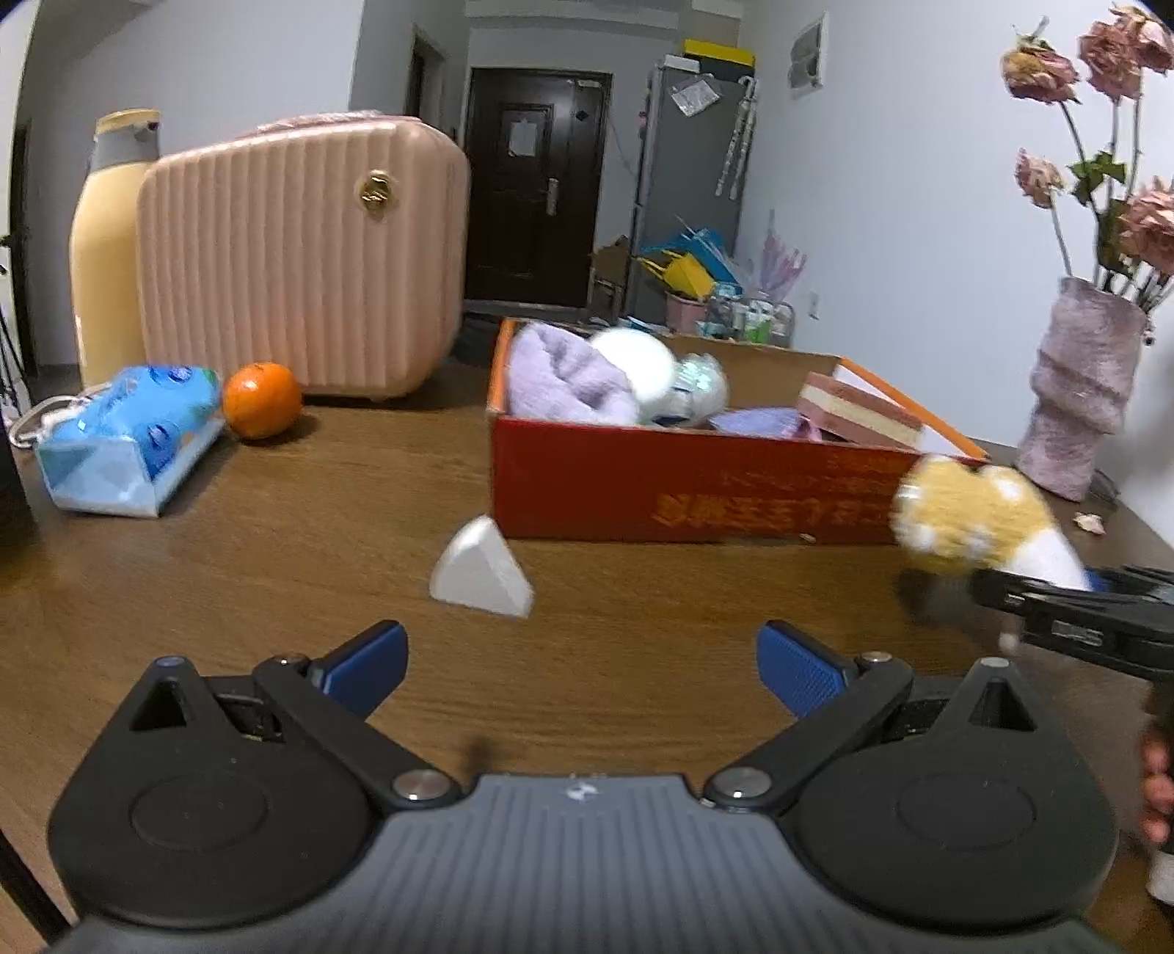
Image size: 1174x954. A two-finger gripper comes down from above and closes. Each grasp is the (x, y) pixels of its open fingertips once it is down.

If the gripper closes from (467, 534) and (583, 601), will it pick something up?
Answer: No

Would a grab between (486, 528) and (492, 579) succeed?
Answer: No

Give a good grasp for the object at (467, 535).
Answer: [[437, 547], [544, 627]]

